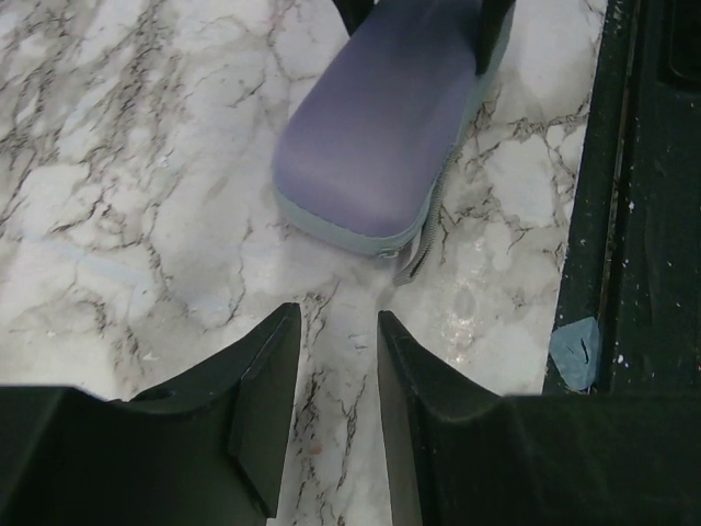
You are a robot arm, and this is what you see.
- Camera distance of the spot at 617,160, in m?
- 0.252 meters
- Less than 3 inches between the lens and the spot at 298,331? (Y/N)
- N
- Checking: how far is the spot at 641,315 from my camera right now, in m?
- 0.215 meters
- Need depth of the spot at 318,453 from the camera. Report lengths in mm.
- 181 millimeters
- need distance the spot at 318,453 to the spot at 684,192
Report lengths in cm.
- 24.4 centimeters
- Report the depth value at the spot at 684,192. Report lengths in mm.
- 241 millimeters
